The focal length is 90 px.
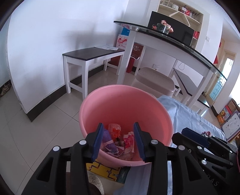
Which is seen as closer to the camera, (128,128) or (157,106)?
(157,106)

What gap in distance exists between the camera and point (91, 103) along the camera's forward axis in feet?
0.737

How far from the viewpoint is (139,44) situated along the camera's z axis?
1355 mm

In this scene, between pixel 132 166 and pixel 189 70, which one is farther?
pixel 189 70

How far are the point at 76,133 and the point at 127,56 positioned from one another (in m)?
0.690

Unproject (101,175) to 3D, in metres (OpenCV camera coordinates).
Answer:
(-0.068, 0.277, 0.262)

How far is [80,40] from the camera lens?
2.529ft

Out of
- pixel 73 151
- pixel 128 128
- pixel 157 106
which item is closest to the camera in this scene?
pixel 73 151

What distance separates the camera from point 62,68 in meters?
0.753

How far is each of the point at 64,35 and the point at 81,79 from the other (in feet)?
2.109

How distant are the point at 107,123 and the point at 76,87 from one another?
2.242ft

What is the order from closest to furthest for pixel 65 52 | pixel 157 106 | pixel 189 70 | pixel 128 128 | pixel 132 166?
pixel 132 166 < pixel 157 106 < pixel 128 128 < pixel 65 52 < pixel 189 70

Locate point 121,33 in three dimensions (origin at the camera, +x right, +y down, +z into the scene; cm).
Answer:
(3.5, -125.3, 135.3)

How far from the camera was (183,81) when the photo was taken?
81.1 centimetres

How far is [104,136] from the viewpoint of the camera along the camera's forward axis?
29.1cm

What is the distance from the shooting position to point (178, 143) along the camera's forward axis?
103 millimetres

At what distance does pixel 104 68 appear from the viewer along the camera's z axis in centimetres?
158.1

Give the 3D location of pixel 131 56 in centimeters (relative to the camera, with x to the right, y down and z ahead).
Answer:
(22.4, -82.0, 151.8)

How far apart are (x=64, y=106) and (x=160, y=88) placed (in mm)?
856

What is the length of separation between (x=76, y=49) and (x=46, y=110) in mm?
700

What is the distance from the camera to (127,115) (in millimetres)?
332

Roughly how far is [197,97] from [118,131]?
2.132 ft
